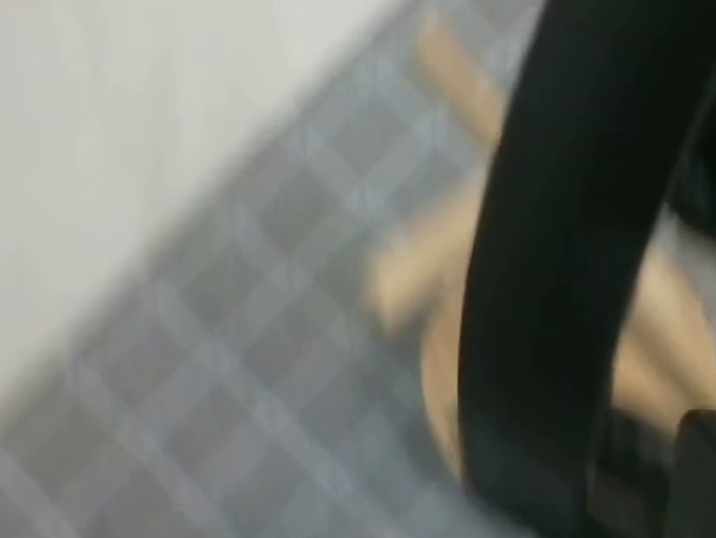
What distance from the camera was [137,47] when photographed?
466mm

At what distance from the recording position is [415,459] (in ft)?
1.575

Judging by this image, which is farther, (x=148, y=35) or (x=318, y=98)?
(x=318, y=98)

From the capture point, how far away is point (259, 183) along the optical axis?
559mm

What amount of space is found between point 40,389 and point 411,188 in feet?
0.706

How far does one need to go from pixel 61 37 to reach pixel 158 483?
21.2 centimetres

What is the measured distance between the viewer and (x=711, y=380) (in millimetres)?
448

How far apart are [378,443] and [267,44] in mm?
203

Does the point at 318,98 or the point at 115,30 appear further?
the point at 318,98

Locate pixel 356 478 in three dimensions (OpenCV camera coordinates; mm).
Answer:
(-1, 96, 484)

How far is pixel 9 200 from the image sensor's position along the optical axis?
0.465m

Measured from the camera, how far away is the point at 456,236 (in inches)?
20.40

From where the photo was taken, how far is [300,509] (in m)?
0.484

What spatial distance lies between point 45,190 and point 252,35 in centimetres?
12.4

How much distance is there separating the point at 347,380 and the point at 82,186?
154 mm

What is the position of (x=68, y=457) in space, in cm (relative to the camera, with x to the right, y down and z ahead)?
(-14.3, 9.3, 52.3)

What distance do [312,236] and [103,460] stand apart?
0.496ft

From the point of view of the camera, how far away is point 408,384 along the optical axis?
495mm

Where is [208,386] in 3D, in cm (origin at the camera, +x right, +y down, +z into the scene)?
(-7.3, 5.8, 52.0)

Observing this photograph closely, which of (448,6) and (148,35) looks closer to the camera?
(148,35)

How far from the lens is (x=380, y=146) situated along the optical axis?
0.550 m
